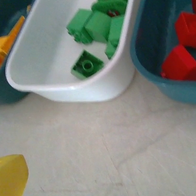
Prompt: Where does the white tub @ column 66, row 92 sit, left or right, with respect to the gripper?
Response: left

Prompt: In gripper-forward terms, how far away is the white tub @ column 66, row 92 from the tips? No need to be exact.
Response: 0.12 m

